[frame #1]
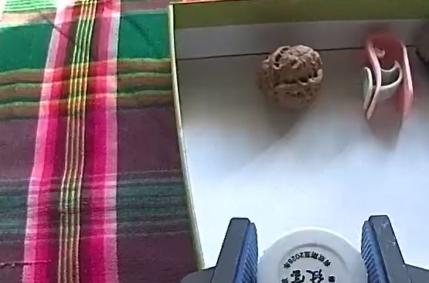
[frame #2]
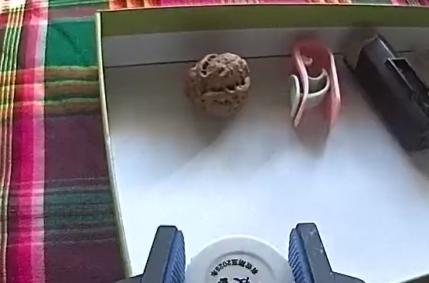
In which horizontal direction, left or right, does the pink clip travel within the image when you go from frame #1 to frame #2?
left
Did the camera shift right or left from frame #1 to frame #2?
right
